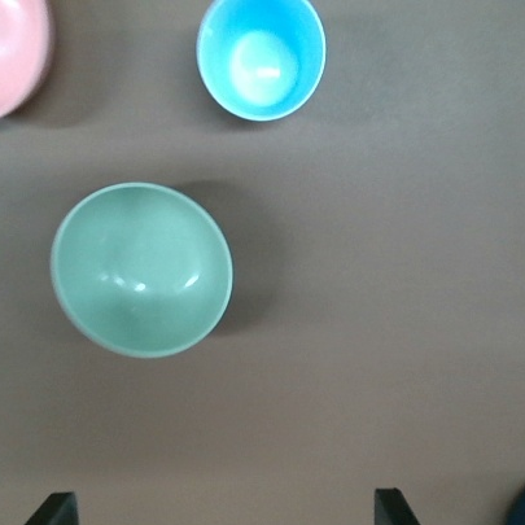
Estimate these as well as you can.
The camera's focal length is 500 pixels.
The green bowl seen at (141, 259), left or right of the fingertips, and how much (metres)? A rough figure will do.
That's 0.09 m to the left.
alignment move for the blue bowl seen at (262, 48) (metres)? A rough figure will do.
Move 0.01 m to the right and 0.23 m up.
How far is the blue bowl seen at (262, 48) in front of your fingers, counting only the direction they point (metres)? A rough figure will do.
The blue bowl seen at (262, 48) is 0.23 m ahead.
how far ahead along the gripper direction is the green bowl seen at (141, 259)
[metres] A rough figure will do.
Still 0.26 m.
